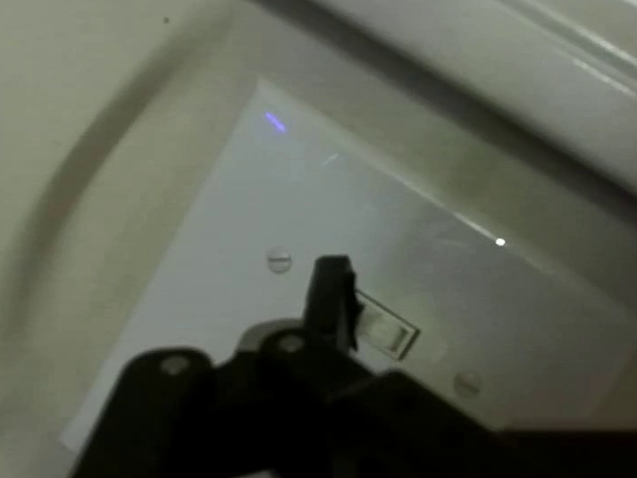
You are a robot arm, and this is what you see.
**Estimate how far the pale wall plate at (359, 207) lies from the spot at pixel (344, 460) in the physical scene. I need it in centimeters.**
9.0 centimeters.

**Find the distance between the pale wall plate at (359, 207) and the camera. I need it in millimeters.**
177 millimeters.

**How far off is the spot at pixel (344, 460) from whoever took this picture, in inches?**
3.8 inches.

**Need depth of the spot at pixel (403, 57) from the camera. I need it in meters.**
0.172 meters.

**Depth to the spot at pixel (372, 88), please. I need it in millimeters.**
175 millimeters.

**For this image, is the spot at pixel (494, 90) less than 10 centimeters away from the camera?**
No.

